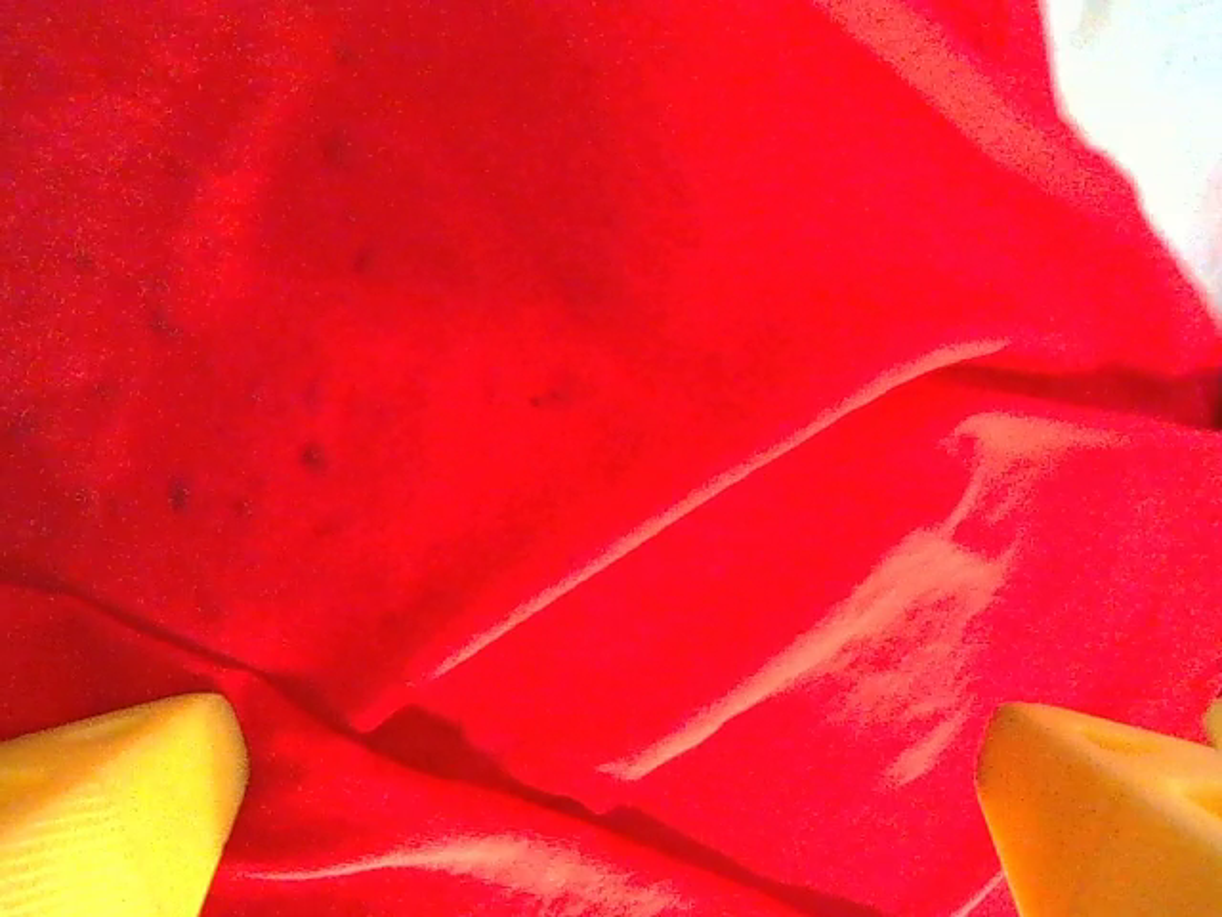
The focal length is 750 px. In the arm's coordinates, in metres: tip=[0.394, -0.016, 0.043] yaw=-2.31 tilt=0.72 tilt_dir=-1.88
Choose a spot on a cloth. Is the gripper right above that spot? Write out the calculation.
Cloth: pixel (480, 287)
Going straight down, the gripper lands at: (485, 659)
Error right in the image ≈ 0.000 m
Error up in the image ≈ 0.057 m
Image right, in the arm's axes = (cos(yaw), sin(yaw)) = (cos(-2.31), sin(-2.31)) = (-0.674, -0.739)
Image up, in the arm's axes = (-sin(yaw), cos(yaw)) = (0.739, -0.674)
Move = error right × image right + error up × image up = 0.000 × (-0.674, -0.739) + 0.057 × (0.739, -0.674) = (0.042, -0.038) m
New position = tip + move = (0.394, -0.016) + (0.042, -0.038) = (0.436, -0.054) m
Length of the move = √(0.042² + (-0.038)²) = 0.057 m
Lined up (within 0.02 m)? 0.057 ≥ 0.02, so no
